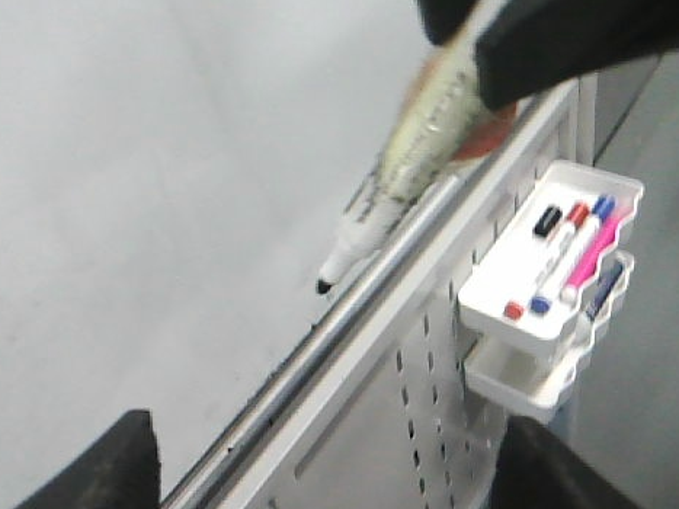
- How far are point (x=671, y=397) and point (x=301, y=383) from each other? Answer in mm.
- 1077 mm or so.
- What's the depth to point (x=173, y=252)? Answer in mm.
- 302 mm.
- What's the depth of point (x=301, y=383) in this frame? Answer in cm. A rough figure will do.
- About 41 cm.
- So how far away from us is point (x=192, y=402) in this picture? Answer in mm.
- 339 mm or so.
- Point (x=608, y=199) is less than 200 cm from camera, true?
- yes
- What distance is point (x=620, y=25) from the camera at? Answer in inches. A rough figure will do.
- I'd estimate 6 in.
